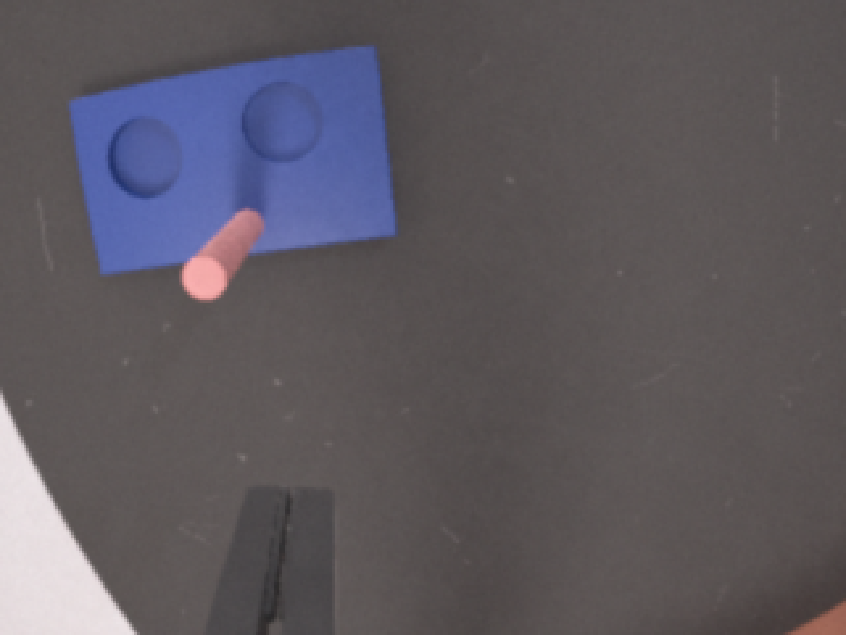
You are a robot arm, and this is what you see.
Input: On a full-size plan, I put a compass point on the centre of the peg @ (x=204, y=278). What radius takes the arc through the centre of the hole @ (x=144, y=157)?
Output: approx. 47mm
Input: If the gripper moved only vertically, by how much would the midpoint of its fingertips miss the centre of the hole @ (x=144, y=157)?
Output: approx. 82mm
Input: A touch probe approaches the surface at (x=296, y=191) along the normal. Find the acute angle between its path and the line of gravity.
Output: approx. 0°
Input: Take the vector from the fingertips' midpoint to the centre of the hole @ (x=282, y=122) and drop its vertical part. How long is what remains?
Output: approx. 61mm
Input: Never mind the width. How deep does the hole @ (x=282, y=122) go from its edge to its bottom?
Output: approx. 6mm
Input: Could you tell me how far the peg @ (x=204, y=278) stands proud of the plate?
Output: approx. 66mm
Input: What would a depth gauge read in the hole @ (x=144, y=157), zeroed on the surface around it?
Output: approx. 7mm
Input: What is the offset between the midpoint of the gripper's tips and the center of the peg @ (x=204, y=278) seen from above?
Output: approx. 35mm
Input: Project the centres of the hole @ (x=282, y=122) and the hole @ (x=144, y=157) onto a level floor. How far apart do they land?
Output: approx. 54mm
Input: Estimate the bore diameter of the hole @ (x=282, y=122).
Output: approx. 29mm
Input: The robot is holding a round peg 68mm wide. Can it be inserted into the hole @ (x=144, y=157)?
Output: no
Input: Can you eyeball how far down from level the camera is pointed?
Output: approx. 68°
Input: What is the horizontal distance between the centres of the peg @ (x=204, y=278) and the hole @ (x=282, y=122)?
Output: approx. 40mm
